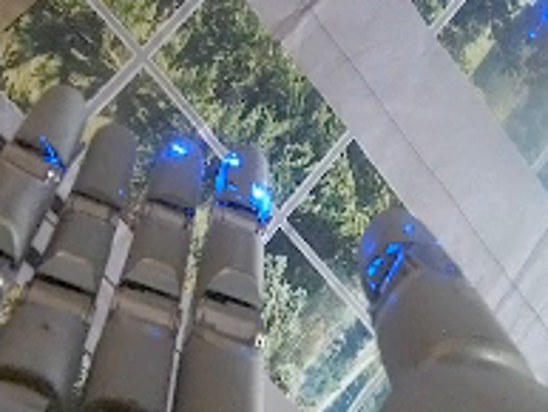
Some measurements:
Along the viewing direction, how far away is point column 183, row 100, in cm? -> Approximately 60.1cm
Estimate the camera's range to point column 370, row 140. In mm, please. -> Approximately 688mm
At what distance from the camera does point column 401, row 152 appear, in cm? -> Approximately 70.4cm
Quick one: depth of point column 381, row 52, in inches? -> Approximately 27.5in
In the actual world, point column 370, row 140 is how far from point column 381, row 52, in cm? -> Approximately 8.6cm
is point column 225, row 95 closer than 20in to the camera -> No
